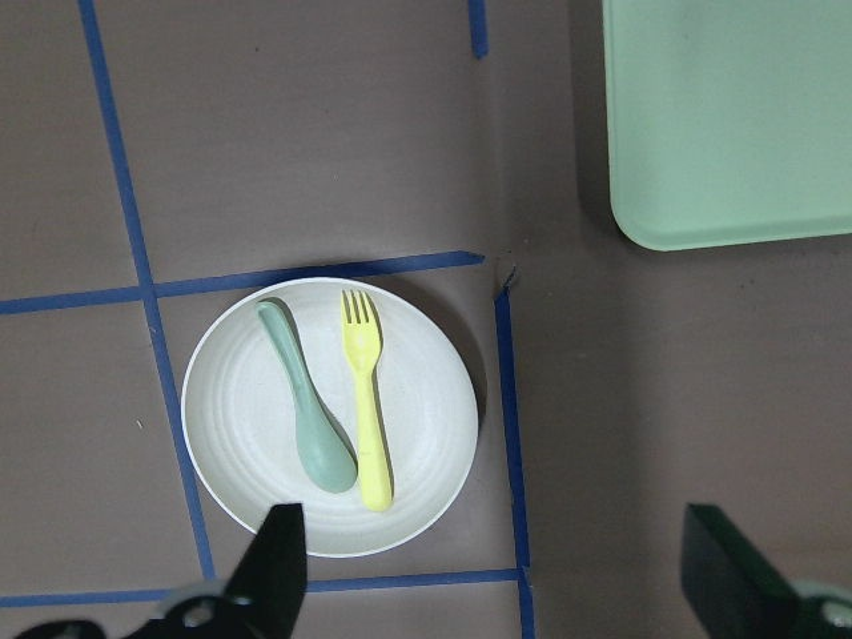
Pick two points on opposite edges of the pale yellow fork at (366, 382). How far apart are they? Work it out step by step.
Real size ≈ 16.0 cm
Edge pixels: (356, 290), (382, 510)
Apparent size = √((382 − 356)² + (510 − 290)²) = 222 px
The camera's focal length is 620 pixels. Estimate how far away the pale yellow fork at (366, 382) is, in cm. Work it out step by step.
Depth = focal length × real size / apparent size = 620 × 16.0 / 222 = 44.7 cm
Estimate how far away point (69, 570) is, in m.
0.49
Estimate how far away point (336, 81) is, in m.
0.39
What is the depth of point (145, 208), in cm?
41.7
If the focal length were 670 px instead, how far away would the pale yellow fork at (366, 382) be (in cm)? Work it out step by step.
Depth = focal length × real size / apparent size = 670 × 16.0 / 222 = 48.3 cm
